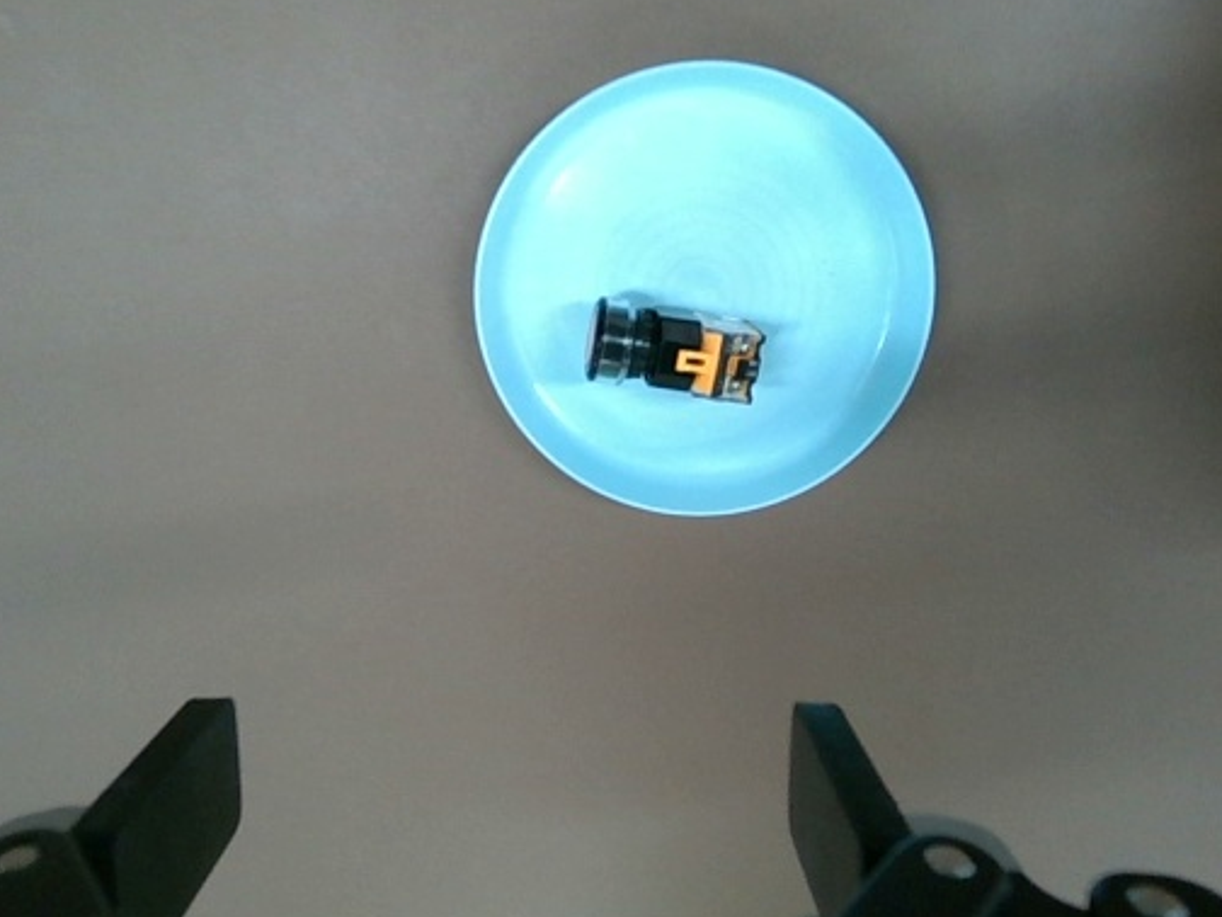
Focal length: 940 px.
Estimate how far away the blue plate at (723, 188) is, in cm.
38.1
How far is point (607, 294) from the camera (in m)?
0.400
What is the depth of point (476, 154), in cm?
39.4
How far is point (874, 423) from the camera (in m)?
0.389
